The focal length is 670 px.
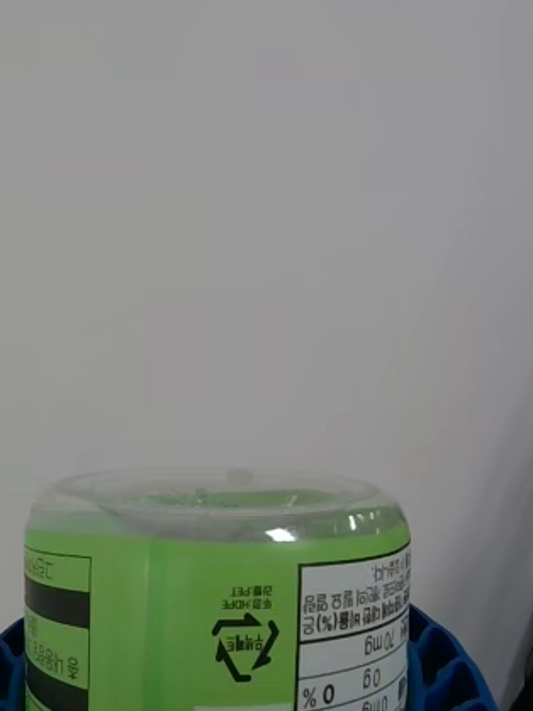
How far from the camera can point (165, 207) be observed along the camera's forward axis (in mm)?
343

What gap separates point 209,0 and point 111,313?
0.536 feet

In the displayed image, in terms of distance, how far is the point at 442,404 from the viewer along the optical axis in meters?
0.60

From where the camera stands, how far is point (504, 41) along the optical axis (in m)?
0.57

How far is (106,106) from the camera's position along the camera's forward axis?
0.31m

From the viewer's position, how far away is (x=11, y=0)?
27.2 cm

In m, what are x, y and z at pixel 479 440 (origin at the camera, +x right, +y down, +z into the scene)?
(0.212, 0.086, 0.674)

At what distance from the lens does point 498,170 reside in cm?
59.2

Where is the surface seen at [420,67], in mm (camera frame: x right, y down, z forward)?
(105, -198, 484)

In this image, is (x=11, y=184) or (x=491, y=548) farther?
(x=491, y=548)

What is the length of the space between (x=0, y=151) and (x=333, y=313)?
242mm

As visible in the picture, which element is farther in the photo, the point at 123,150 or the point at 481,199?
the point at 481,199

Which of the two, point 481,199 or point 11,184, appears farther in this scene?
point 481,199

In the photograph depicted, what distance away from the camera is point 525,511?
80.0 cm

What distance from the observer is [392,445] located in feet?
1.79

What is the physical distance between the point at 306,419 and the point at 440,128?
241 millimetres

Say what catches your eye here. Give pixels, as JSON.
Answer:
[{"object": "PET bottle", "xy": [218, 628]}]

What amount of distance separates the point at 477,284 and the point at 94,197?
39.0 centimetres
